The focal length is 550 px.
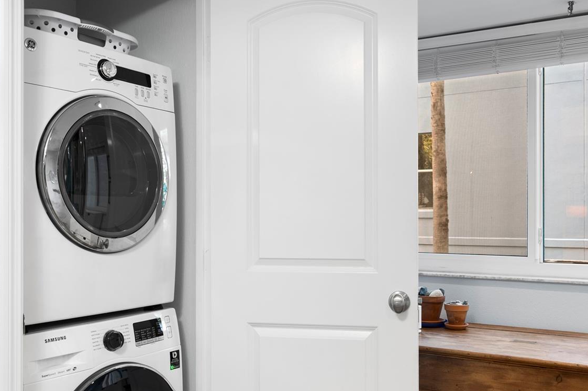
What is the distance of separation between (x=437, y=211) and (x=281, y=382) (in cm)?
150

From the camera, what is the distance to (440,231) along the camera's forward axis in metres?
3.02

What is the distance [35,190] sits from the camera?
65.6 inches

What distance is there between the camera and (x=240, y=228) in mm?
2008

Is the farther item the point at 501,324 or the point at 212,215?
the point at 501,324

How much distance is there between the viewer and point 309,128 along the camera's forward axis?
6.35 feet

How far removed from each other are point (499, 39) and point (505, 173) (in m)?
0.68

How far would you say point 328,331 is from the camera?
1.91 meters

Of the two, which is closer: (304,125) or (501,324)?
(304,125)

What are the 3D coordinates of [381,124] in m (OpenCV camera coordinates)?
(0.30, -0.24, 1.87)

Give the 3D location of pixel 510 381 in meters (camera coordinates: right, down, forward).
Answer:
(0.84, 0.72, 2.08)

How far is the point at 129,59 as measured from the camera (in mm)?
1973

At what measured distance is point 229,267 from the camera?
79.7 inches

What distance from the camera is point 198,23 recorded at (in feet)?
6.98

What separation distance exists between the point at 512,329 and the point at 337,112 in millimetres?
1482

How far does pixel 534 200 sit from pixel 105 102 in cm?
204

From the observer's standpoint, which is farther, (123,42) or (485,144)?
(485,144)

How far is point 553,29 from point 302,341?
1.87m

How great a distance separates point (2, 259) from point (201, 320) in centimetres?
79

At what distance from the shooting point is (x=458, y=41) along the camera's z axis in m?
2.82

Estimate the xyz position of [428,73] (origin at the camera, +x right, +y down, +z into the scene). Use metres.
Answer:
(0.73, -0.66, 2.96)
